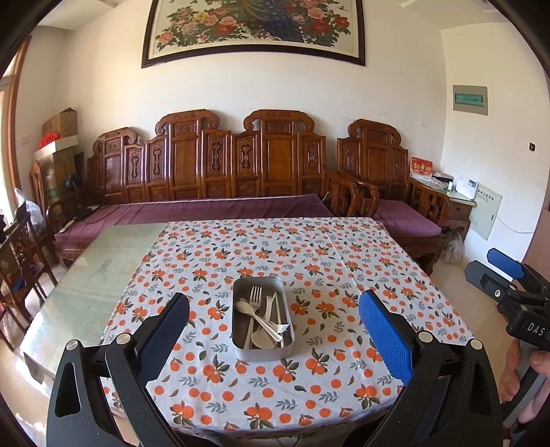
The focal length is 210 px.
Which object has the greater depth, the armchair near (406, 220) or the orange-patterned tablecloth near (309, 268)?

Of the pair the armchair near (406, 220) and the orange-patterned tablecloth near (309, 268), the one farther out is the armchair.

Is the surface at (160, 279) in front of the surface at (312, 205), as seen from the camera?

yes

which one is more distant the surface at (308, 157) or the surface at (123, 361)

Out of the surface at (308, 157) and the surface at (123, 361), the one further from the camera is the surface at (308, 157).

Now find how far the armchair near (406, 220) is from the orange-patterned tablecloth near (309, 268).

In the real scene, the orange-patterned tablecloth near (309, 268) and the armchair near (406, 220) are separated by 0.96 m, point to point.

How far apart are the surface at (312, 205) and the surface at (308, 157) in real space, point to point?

Going straight from the surface at (312, 205) to the surface at (308, 157) covers 0.40 m.

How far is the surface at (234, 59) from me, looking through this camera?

The camera is separated from the surface at (234, 59) by 1.17 m.

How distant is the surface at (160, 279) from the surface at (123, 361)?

The Euclidean distance from the surface at (123, 361) to the surface at (160, 279) measures 0.60 m.

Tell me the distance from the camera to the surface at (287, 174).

The range from the camera to the surface at (287, 174) is 1.52 m.

